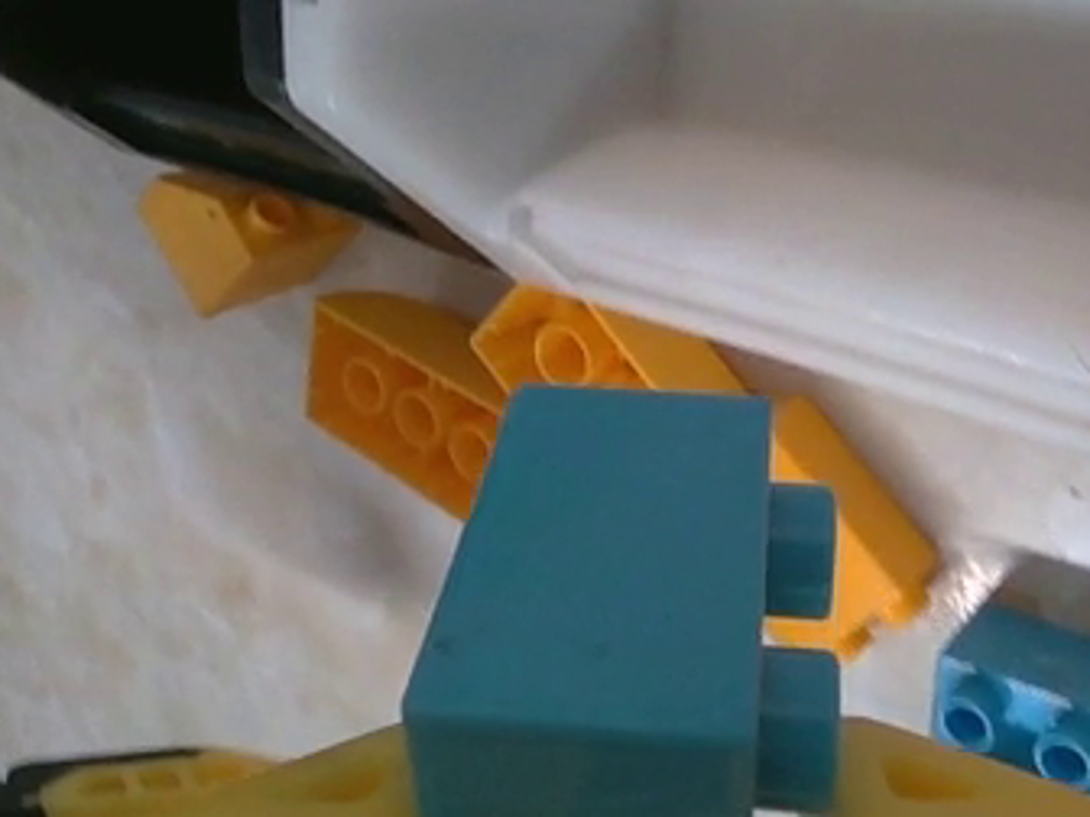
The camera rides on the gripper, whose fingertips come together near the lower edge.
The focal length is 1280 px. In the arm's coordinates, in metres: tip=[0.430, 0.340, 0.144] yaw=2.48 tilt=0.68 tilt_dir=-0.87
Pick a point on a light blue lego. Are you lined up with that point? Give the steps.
Light blue lego: at (608, 721)
Where the gripper would land if lowered straight down: (635, 781)
Offset right in the picture: about 0.009 m (measured parallel to the ground, though from here the point appears left of the landing spot)
Offset up in the picture: about 0.019 m
Picture right, in the arm's axes = (cos(yaw), sin(yaw)) = (cos(2.48), sin(2.48)) = (-0.789, 0.614)
Picture up, in the arm's axes = (-sin(yaw), cos(yaw)) = (-0.614, -0.789)
Move = offset right * picture right + offset up * picture up = 0.009 * (-0.789, 0.614) + 0.019 * (-0.614, -0.789) = (-0.019, -0.009) m
New position = tip + move = (0.430, 0.340) + (-0.019, -0.009) = (0.411, 0.331) m
Length of the move = sqrt((-0.019)^2 + (-0.009)^2) = 0.021 m
Lined up (within 0.02 m)? 0.021 >= 0.02, so no
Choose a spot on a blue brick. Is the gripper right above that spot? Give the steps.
Blue brick: at (1049, 698)
Where the gripper would land if lowered straight down: (635, 781)
Offset right in the picture: about -0.005 m (measured parallel to the ground, though from here the point appears right of the landing spot)
Offset up in the picture: about -0.060 m (measured parallel to the ground, though from here the point appears above the landing spot)
Picture right, in the arm's axes = (cos(yaw), sin(yaw)) = (cos(2.48), sin(2.48)) = (-0.789, 0.614)
Picture up, in the arm's axes = (-sin(yaw), cos(yaw)) = (-0.614, -0.789)
Move = offset right * picture right + offset up * picture up = -0.005 * (-0.789, 0.614) + (-0.060) * (-0.614, -0.789) = (0.041, 0.044) m
New position = tip + move = (0.430, 0.340) + (0.041, 0.044) = (0.471, 0.384) m
Length of the move = sqrt(0.041^2 + 0.044^2) = 0.060 m
Lined up (within 0.02 m)? 0.060 >= 0.02, so no
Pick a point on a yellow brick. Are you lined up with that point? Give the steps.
Yellow brick: at (241, 244)
Where the gripper would land if lowered straight down: (635, 781)
Offset right in the picture: about -0.179 m
Offset up in the picture: about -0.010 m (measured parallel to the ground, though from here the point appears above the landing spot)
Picture right, in the arm's axes = (cos(yaw), sin(yaw)) = (cos(2.48), sin(2.48)) = (-0.789, 0.614)
Picture up, in the arm's axes = (-sin(yaw), cos(yaw)) = (-0.614, -0.789)
Move = offset right * picture right + offset up * picture up = -0.179 * (-0.789, 0.614) + (-0.010) * (-0.614, -0.789) = (0.147, -0.102) m
New position = tip + move = (0.430, 0.340) + (0.147, -0.102) = (0.577, 0.238) m
Length of the move = sqrt(0.147^2 + (-0.102)^2) = 0.179 m
Lined up (within 0.02 m)? 0.179 >= 0.02, so no
